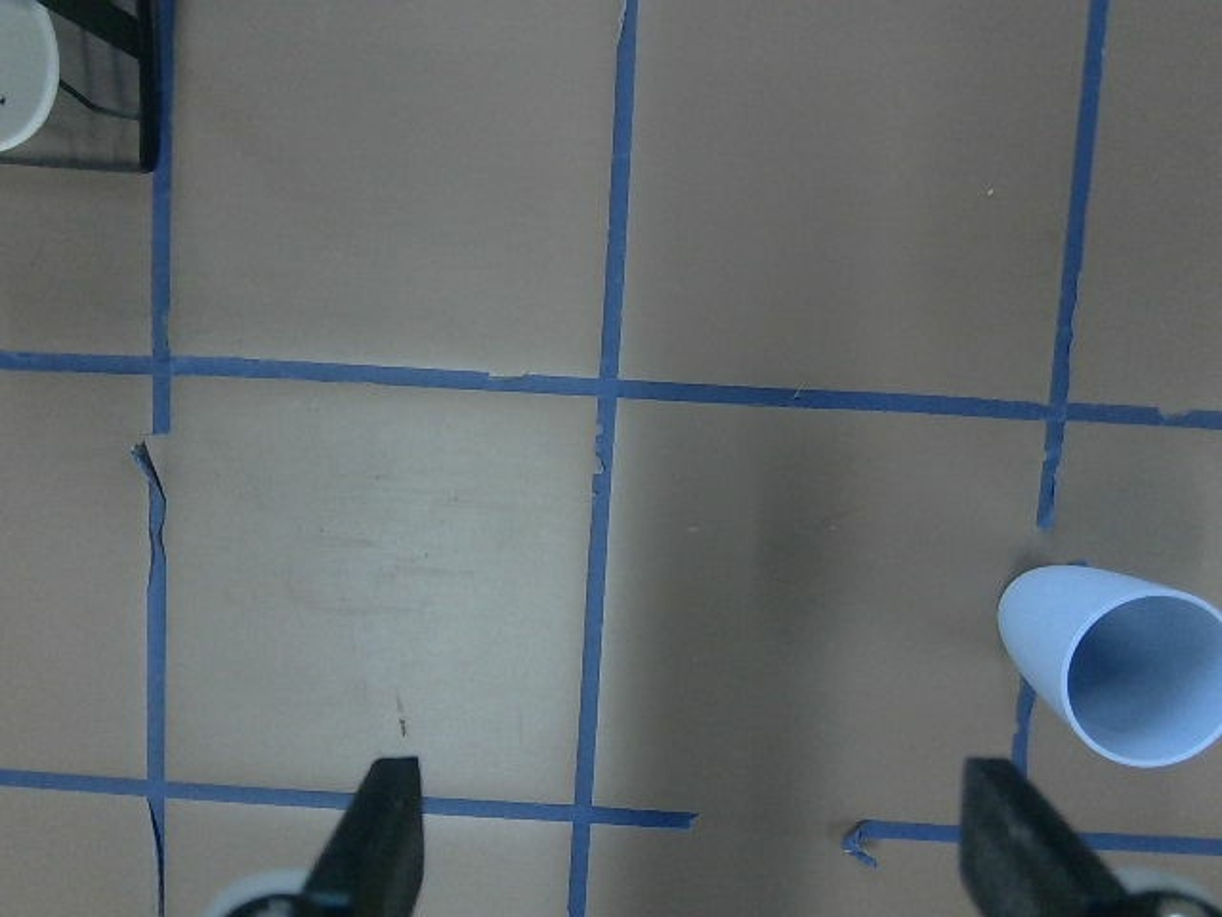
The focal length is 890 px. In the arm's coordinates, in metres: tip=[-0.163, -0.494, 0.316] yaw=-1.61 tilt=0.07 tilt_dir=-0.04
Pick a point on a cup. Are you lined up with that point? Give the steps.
Cup: pixel (1117, 650)
Spot straight below the gripper: (644, 541)
Error right in the picture ≈ 0.245 m
Error up in the picture ≈ -0.060 m
Picture right, in the arm's axes = (cos(yaw), sin(yaw)) = (cos(-1.61), sin(-1.61)) = (-0.039, -0.999)
Picture up, in the arm's axes = (-sin(yaw), cos(yaw)) = (0.999, -0.039)
Move = error right × picture right + error up × picture up = 0.245 × (-0.039, -0.999) + (-0.060) × (0.999, -0.039) = (-0.069, -0.242) m
New position = tip + move = (-0.163, -0.494) + (-0.069, -0.242) = (-0.232, -0.736) m
Distance to move = √((-0.069)² + (-0.242)²) = 0.252 m
Lined up (within 0.02 m)? 0.252 ≥ 0.02, so no
